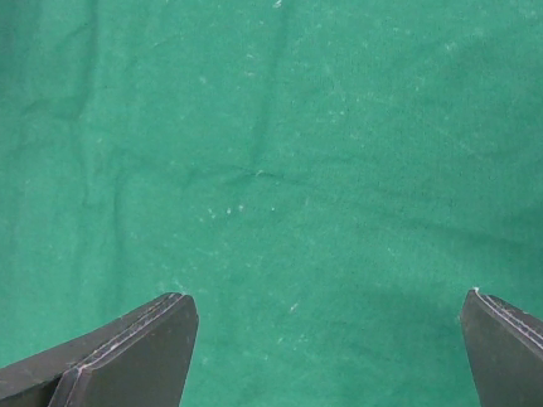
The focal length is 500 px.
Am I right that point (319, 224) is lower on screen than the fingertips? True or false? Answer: False.
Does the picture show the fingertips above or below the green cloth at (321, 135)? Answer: The fingertips appear below the green cloth at (321, 135) in the picture.
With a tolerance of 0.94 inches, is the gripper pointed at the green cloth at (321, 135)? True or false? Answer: false
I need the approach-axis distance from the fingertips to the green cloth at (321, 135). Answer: 146 millimetres in the pointing direction.
